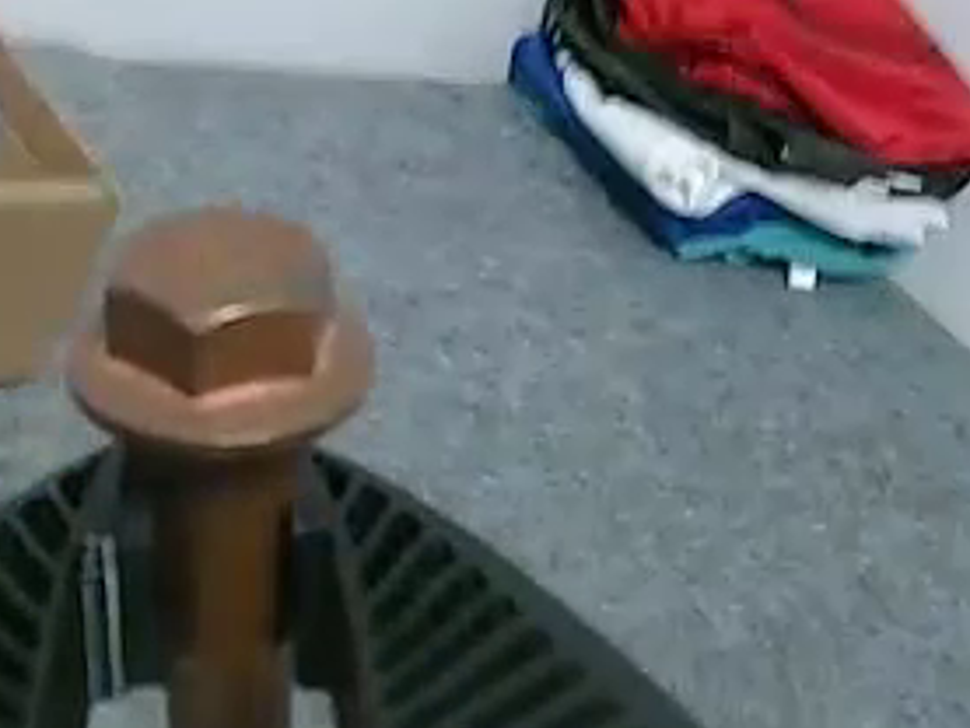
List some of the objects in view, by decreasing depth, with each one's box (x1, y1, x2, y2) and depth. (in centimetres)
1. blue cloth: [508, 32, 910, 280]; 70.0 cm
2. white cloth: [553, 49, 949, 248]; 67.7 cm

